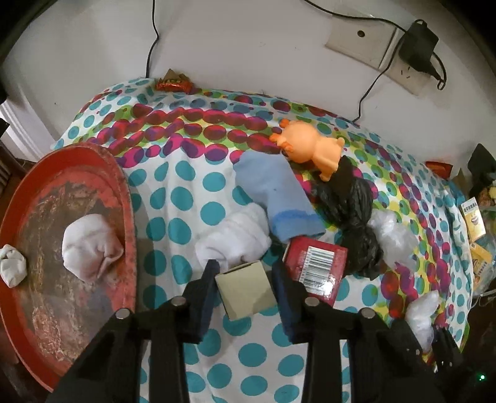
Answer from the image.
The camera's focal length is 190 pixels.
[request] Distance of the red tray from the lens, in cm? Return JSON.
[reply] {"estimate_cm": 14.1}
[request] Straight-line distance, the orange toy pig at (313,145) to the blue sock at (275,198), in cm? Return JSON.
[reply] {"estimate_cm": 9.1}
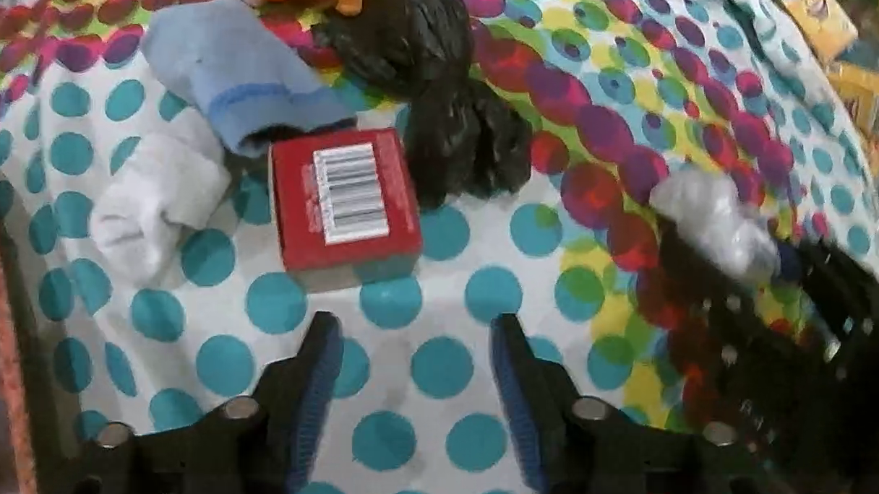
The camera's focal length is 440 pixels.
[request] Distance of the red box from the lens, in cm? Return JSON.
[reply] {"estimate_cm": 13.6}
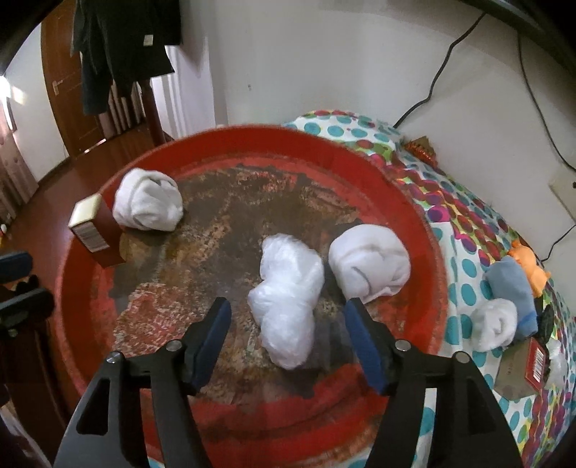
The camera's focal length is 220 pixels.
[request] Distance of the red tray from the lens, in cm? Return JSON.
[reply] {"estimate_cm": 23.3}
